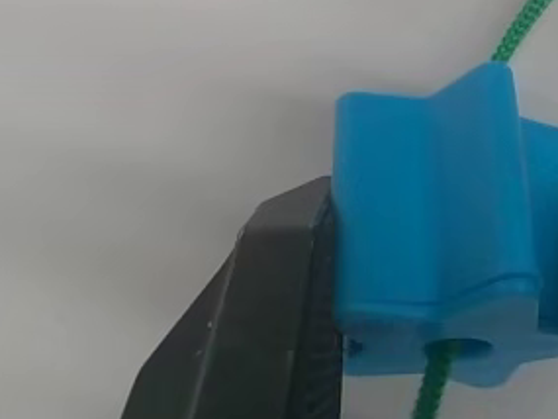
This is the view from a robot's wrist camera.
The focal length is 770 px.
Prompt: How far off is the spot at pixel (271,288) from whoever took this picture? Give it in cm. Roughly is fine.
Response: Roughly 7 centimetres

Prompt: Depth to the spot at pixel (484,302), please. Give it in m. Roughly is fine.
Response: Roughly 0.08 metres

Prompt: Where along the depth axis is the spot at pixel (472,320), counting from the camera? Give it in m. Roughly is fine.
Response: Roughly 0.08 metres

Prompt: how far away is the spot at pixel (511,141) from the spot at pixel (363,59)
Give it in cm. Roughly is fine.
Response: Roughly 4 centimetres

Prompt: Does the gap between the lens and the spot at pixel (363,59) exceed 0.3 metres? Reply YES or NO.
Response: NO

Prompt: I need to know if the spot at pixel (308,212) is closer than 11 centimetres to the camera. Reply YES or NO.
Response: YES

